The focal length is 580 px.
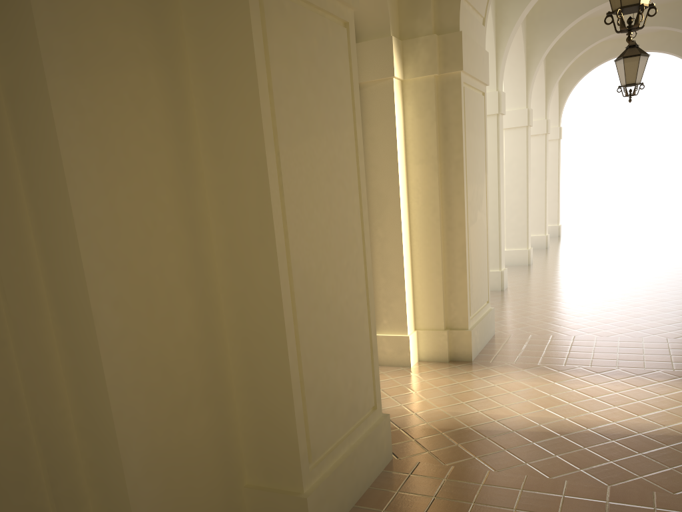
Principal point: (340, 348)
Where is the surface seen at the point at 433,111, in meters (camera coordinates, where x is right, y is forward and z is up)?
(1.13, 7.07, 2.88)

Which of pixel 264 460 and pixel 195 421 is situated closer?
pixel 195 421

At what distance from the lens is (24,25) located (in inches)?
98.9

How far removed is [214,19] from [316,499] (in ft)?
9.65

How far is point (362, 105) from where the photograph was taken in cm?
712

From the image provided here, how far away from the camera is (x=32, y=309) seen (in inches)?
112

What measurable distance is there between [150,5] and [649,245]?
59.3 feet

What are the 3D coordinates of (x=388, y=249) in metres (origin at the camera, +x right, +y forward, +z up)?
(0.61, 7.47, 1.28)

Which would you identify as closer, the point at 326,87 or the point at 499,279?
the point at 326,87

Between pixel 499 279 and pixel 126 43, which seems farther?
pixel 499 279

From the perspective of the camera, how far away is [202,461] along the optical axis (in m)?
3.59

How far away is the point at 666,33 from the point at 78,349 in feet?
75.4

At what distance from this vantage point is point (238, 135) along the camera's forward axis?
3334mm

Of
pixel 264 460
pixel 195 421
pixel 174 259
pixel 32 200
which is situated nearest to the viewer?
pixel 32 200

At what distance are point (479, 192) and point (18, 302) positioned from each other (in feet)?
21.4

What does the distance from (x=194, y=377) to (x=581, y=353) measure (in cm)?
586

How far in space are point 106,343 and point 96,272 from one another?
0.35 meters

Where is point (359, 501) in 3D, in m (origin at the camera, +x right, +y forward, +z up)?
(0.14, 4.50, -1.17)

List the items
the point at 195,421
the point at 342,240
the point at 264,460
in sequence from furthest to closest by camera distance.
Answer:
the point at 342,240 → the point at 264,460 → the point at 195,421

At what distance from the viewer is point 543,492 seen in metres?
4.40

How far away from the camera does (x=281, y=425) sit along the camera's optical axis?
3.76 metres

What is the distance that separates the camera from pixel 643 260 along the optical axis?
15.0 m

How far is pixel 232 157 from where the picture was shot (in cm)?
339
